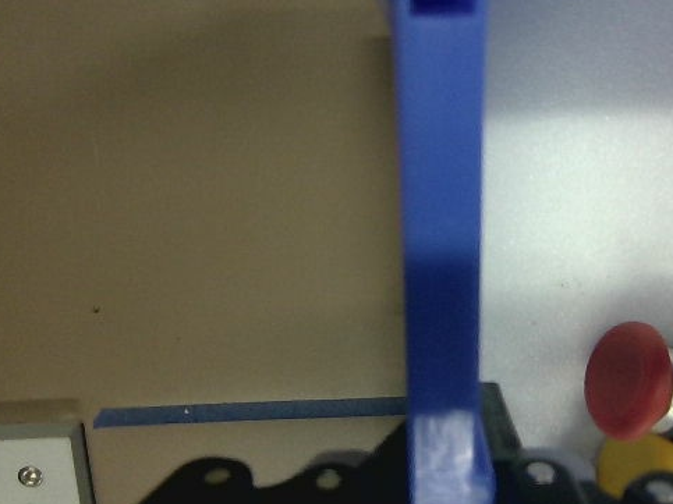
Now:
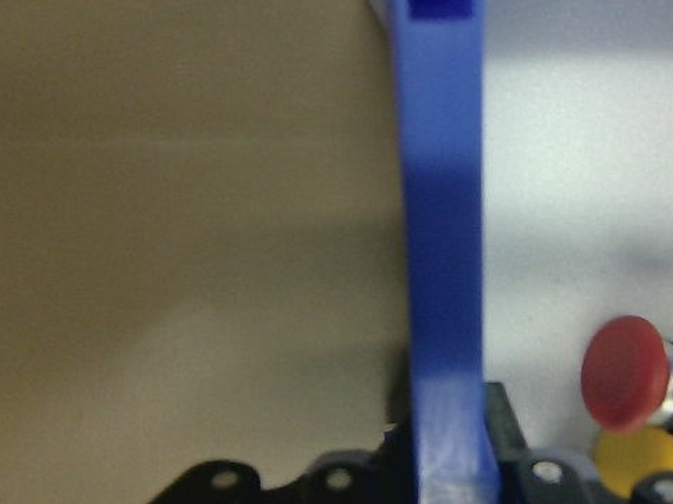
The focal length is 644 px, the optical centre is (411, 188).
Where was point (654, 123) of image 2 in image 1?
out of view
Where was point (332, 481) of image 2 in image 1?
on the gripper
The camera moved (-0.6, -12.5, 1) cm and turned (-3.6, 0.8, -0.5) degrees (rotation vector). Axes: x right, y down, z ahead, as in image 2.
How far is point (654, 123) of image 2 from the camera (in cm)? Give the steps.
Match in image 1: out of view, so can't triangulate
Depth by eye: about 23.2 cm
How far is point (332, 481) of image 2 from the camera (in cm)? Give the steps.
Match in image 1: it moves with the camera, so can't triangulate
Depth by eye: about 11.3 cm
